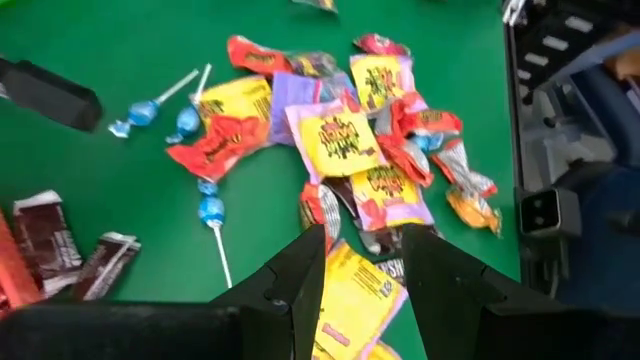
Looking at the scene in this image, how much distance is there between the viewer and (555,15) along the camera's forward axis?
0.547 m

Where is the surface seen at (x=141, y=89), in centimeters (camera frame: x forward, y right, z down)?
(30.9, -17.5, -9.0)

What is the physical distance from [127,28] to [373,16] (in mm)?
285

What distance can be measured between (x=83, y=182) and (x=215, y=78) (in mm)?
153

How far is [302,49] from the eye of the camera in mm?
370

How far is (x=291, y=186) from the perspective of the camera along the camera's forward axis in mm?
307

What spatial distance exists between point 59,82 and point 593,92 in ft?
3.963

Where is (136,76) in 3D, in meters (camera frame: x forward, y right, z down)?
(0.313, -0.182, -0.104)

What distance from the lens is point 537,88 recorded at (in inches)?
27.40

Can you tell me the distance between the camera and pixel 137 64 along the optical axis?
318 millimetres

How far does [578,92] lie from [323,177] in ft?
3.453

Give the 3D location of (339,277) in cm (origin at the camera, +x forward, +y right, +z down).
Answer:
(26.5, 1.4, 7.7)

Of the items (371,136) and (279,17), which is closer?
(371,136)

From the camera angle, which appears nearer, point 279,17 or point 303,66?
point 303,66

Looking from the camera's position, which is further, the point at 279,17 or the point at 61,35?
the point at 279,17

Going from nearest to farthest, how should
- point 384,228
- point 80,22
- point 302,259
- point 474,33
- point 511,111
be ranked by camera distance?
point 302,259 < point 384,228 < point 80,22 < point 511,111 < point 474,33

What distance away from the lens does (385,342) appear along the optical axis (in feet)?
0.897

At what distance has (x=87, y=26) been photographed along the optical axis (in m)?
0.321

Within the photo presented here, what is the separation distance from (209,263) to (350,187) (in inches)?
5.53

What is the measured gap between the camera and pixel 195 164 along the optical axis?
0.889 feet

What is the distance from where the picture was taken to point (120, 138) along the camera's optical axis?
11.32 inches

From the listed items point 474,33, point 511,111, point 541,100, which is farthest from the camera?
point 541,100

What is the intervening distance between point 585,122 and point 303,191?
111.2 cm
